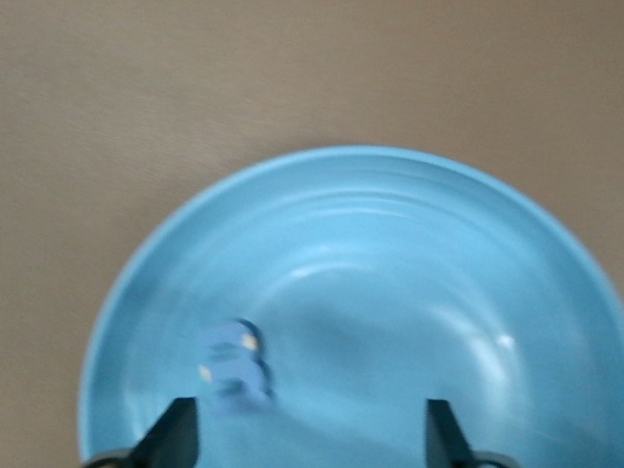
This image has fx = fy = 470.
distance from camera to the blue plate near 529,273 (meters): 0.168
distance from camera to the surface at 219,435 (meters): 0.187
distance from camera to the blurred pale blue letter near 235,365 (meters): 0.179
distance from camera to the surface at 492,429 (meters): 0.176
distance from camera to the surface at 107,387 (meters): 0.174
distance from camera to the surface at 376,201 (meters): 0.174
